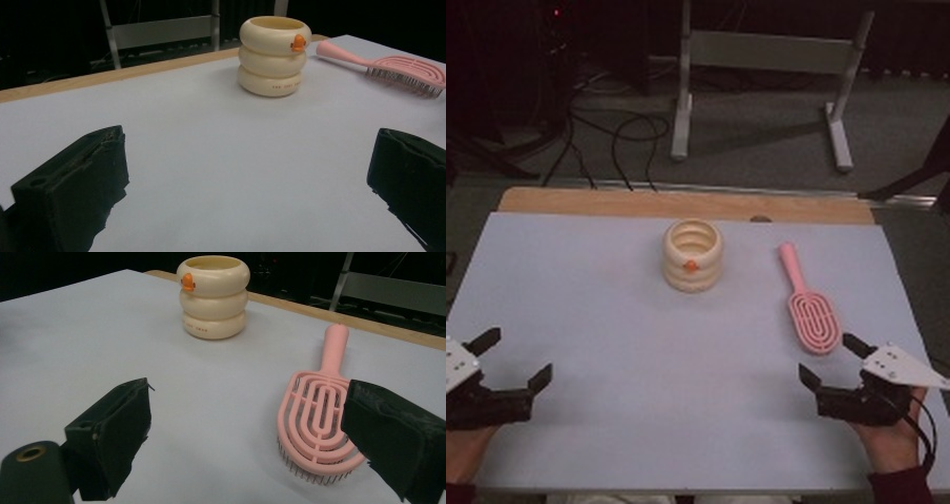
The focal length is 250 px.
As for point (x=122, y=219) and the cup near (x=273, y=55), the farther away is the cup near (x=273, y=55).
The camera is separated from point (x=269, y=240) by 19.2 centimetres.
Relative to the camera, point (x=126, y=248) sits at a depth of 18.5 centimetres.
The real-world distance between point (x=173, y=53) and the cup near (x=273, y=55) is approximately 194.5 centimetres.
In this image, point (x=173, y=53) is behind point (x=421, y=201) by roughly 207.3 centimetres.
Out of point (x=324, y=107) and point (x=174, y=66), closest to the camera is point (x=324, y=107).
